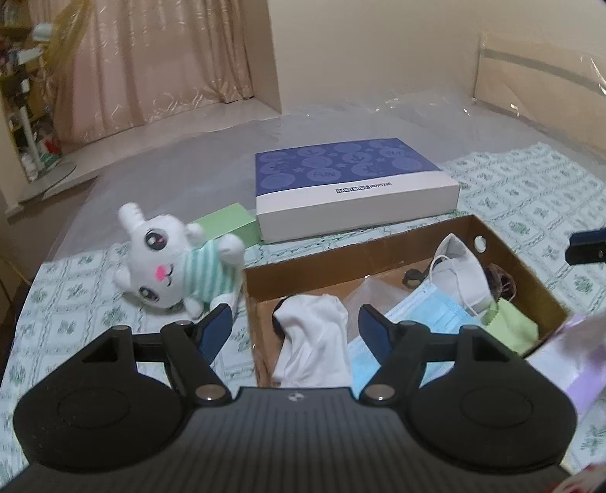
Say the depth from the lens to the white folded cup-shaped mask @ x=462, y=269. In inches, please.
12.1 in
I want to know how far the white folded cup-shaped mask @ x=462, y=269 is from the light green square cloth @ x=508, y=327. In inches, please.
3.6 in
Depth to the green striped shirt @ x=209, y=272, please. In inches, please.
13.3 in
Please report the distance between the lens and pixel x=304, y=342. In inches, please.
10.8 in
